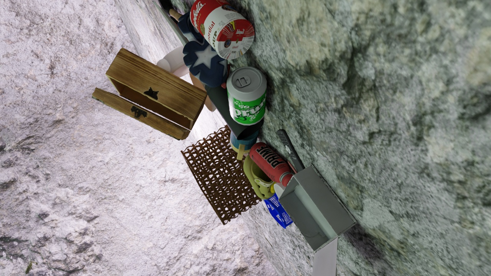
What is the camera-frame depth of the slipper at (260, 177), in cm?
113.5
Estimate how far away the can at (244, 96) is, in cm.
81.1
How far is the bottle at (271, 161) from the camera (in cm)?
97.4
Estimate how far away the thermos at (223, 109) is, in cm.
97.4
